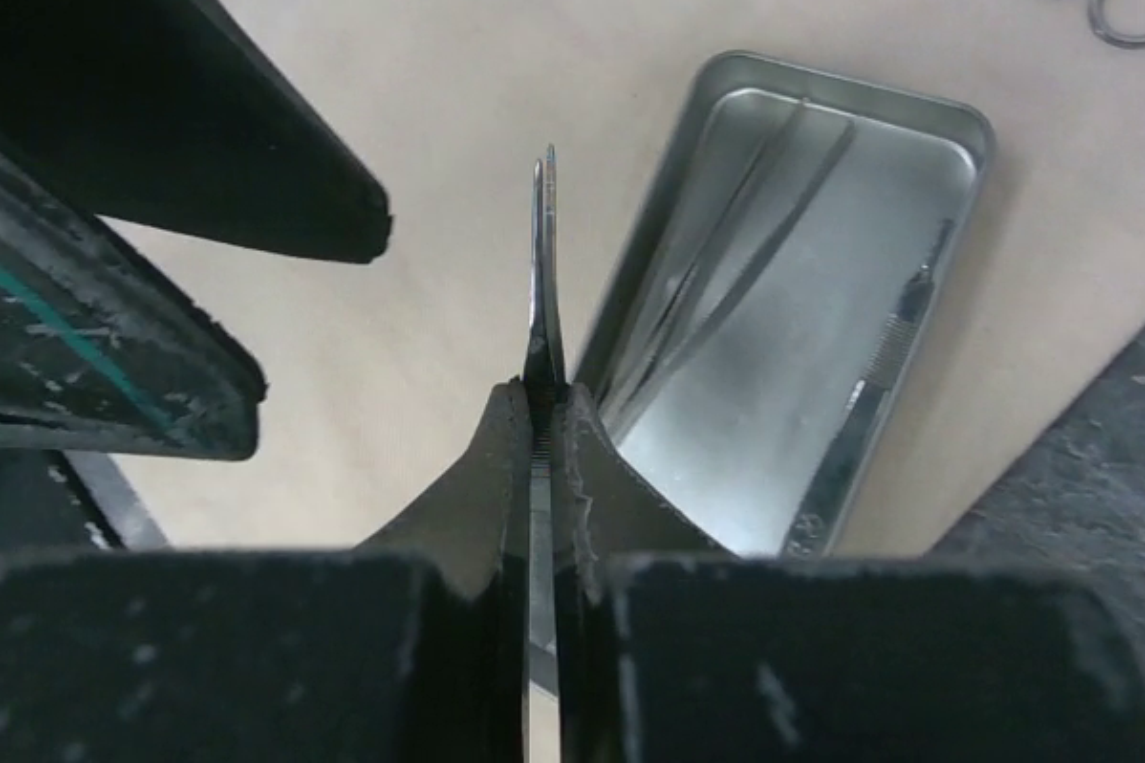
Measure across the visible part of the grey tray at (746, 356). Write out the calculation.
True size: about 9.2 cm
Edges: (629, 240), (910, 352)
Apparent size = sqrt((910 - 629)^2 + (352 - 240)^2) = 302 px
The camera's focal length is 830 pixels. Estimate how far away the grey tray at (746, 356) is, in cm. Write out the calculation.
Depth = focal length * true size / apparent size = 830 * 9.2 / 302 = 25.3 cm
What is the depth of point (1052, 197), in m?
0.238
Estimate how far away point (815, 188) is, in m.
0.262
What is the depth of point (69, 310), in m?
0.087
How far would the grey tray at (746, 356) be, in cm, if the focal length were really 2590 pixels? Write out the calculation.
Depth = focal length * true size / apparent size = 2590 * 9.2 / 302 = 78.9 cm
